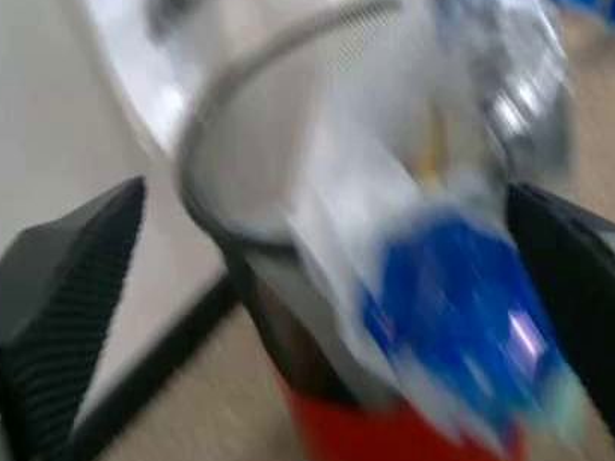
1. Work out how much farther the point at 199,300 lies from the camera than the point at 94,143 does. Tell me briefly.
About 11.8 cm.
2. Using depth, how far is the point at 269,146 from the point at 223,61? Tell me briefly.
Approximately 17.4 cm.
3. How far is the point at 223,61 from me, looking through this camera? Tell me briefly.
About 53.6 cm from the camera.
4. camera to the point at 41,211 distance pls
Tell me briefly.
Maybe 45.4 cm.
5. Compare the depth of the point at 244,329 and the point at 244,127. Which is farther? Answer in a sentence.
The point at 244,329 is farther.
